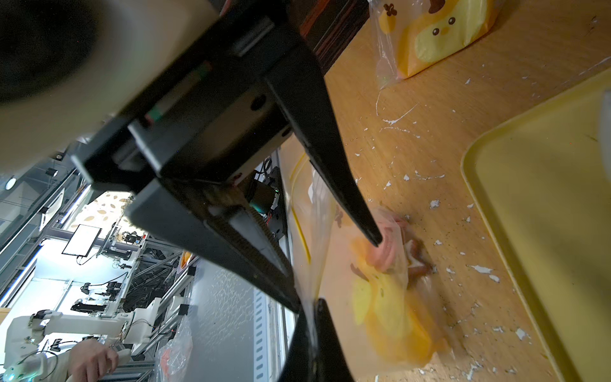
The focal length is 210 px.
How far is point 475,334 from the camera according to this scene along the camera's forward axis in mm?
174

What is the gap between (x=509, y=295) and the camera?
16.7cm

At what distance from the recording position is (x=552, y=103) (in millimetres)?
185

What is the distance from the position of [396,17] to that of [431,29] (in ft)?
0.160

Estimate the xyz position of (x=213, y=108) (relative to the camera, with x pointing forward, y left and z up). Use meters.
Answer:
(0.078, 0.035, 0.028)

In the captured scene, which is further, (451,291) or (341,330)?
(341,330)

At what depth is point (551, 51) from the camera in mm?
207

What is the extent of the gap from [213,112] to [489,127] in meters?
0.269

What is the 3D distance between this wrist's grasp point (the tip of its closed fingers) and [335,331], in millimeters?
22

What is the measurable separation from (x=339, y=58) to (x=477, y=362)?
1.878ft

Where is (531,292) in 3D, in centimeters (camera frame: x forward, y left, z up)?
(15.9, -16.5, -7.2)

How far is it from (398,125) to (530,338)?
25.1cm

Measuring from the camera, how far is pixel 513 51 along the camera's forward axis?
0.770ft

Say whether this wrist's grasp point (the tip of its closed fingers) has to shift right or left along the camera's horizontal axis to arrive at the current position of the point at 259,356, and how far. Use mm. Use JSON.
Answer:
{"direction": "left", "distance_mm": 81}

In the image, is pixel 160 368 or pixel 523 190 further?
pixel 160 368

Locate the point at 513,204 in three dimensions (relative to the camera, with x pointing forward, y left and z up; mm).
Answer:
(185, -177, -12)

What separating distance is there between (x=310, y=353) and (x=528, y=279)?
0.192 m

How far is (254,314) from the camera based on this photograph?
1.319ft

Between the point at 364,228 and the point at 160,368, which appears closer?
the point at 364,228

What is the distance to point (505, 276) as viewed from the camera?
173 mm

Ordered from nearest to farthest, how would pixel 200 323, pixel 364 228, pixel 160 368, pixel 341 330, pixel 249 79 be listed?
pixel 249 79
pixel 364 228
pixel 341 330
pixel 200 323
pixel 160 368

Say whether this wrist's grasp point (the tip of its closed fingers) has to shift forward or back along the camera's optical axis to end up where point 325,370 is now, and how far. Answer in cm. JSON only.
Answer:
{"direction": "back", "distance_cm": 3.4}

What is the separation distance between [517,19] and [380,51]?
0.156 meters

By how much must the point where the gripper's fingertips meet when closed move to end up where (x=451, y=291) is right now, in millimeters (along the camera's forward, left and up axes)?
(101, -130, -37)

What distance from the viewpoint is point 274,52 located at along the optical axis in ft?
0.251

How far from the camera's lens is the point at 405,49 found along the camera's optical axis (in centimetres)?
31.2

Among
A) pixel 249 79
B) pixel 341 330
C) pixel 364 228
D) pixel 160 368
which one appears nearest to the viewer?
pixel 249 79
